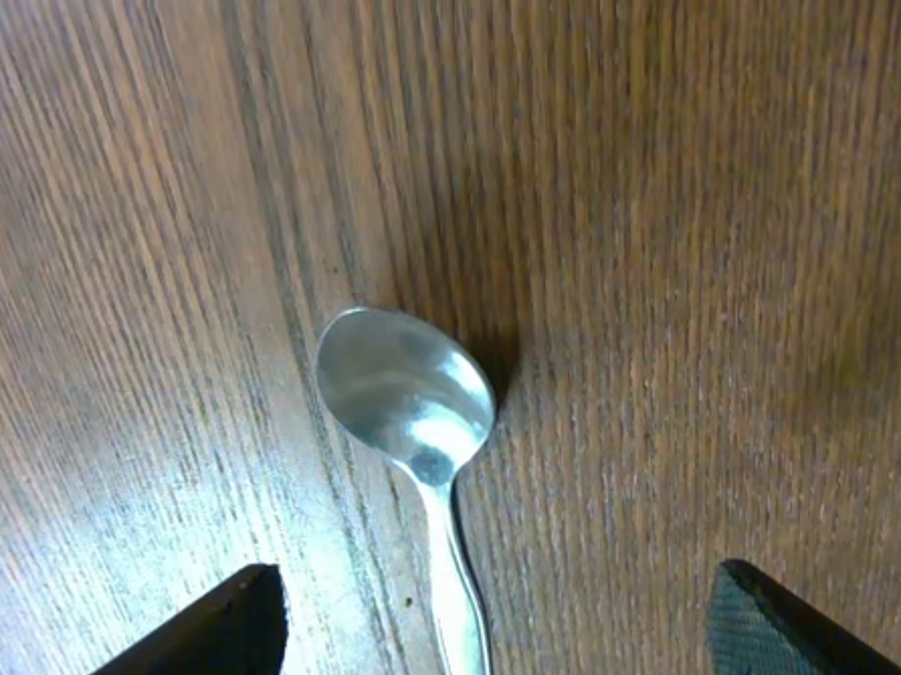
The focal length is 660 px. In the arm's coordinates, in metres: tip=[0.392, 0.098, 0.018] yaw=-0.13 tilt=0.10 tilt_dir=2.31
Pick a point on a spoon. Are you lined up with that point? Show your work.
Spoon: at (407, 393)
Where the gripper would land: (509, 494)
Gap right in the image ~ -0.017 m
Gap up in the image ~ 0.022 m
Image right, in the arm's axes = (cos(yaw), sin(yaw)) = (cos(-0.13), sin(-0.13)) = (0.992, -0.130)
Image up, in the arm's axes = (-sin(yaw), cos(yaw)) = (0.130, 0.992)
Move = gap right * image right + gap up * image up = -0.017 * (0.992, -0.130) + 0.022 * (0.130, 0.992) = (-0.014, 0.024) m
Target = tip + move = (0.392, 0.098) + (-0.014, 0.024) = (0.378, 0.122) m
Length of the move = sqrt((-0.014)**2 + 0.024**2) = 0.028 m
Lined up (within 0.02 m)? 0.028 >= 0.02, so no
